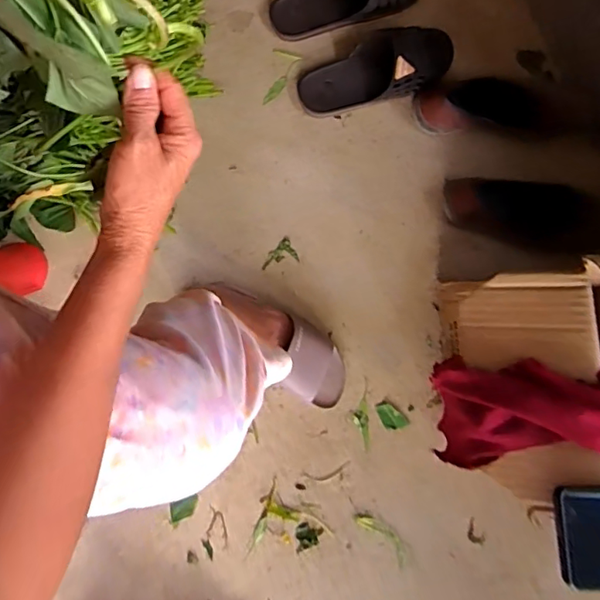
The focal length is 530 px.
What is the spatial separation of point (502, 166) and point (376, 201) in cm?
23.6

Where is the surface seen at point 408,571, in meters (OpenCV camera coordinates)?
(0.140, 0.359, 0.855)

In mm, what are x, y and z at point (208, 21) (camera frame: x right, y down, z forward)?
(-148, -454, 782)

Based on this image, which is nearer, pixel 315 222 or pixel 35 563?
pixel 35 563

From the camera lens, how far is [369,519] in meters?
0.841

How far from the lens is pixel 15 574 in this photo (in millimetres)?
267

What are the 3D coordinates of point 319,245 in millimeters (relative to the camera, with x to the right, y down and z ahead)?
(27, -92, 838)

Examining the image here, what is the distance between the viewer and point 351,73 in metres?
0.811

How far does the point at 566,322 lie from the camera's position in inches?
21.16

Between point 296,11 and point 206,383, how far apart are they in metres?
0.684

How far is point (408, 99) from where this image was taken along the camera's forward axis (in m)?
0.847

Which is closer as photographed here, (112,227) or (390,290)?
(112,227)

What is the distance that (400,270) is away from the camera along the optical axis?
2.786 ft

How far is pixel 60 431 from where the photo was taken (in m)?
0.292

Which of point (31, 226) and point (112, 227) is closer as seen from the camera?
point (112, 227)

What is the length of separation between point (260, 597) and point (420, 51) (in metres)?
0.827

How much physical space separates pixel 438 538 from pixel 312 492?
18.8 cm

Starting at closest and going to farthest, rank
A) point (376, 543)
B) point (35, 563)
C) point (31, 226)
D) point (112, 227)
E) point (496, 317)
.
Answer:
point (35, 563), point (112, 227), point (496, 317), point (31, 226), point (376, 543)

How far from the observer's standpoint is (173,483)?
374 mm

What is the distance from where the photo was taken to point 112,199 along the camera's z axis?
12.46 inches

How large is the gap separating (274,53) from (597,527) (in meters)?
0.717

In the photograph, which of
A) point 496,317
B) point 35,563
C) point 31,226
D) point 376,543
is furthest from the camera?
point 376,543

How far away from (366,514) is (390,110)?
60.2 cm
